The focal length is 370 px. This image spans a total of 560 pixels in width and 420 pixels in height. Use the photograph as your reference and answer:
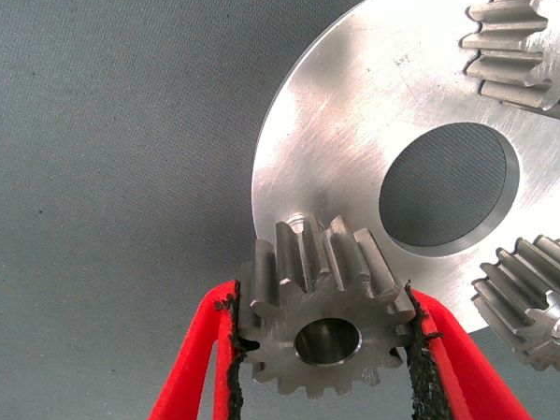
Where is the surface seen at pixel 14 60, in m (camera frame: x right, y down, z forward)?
(-0.079, -0.044, 0.108)

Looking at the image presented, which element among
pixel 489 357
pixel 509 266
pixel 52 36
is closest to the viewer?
pixel 52 36

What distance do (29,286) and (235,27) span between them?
0.123 meters

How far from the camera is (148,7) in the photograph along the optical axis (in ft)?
0.344

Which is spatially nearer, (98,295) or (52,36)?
(52,36)

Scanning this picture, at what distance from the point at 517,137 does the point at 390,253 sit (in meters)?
0.058

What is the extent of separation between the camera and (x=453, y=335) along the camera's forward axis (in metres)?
0.076

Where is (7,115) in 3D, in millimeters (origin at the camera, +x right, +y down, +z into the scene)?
(-85, -30, 114)

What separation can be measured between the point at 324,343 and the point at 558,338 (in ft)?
0.286

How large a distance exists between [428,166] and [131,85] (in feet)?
0.333

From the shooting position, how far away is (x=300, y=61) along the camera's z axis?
3.95 inches

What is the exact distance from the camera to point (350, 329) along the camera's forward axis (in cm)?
8.6

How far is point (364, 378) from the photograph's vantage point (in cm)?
8.9

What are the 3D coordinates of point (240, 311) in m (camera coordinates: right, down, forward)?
(-0.009, 0.023, 0.083)

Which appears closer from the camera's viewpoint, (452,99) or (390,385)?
(452,99)

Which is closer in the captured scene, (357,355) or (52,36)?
(357,355)

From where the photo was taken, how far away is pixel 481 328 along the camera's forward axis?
0.539 feet

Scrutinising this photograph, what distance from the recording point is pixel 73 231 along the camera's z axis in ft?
0.434

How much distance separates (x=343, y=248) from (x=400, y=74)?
5.5cm

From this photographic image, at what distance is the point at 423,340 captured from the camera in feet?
0.254

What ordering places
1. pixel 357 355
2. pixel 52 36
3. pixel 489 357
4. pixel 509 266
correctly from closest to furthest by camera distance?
1. pixel 357 355
2. pixel 52 36
3. pixel 509 266
4. pixel 489 357

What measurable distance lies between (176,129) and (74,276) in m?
0.072

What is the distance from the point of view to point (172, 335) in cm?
15.7
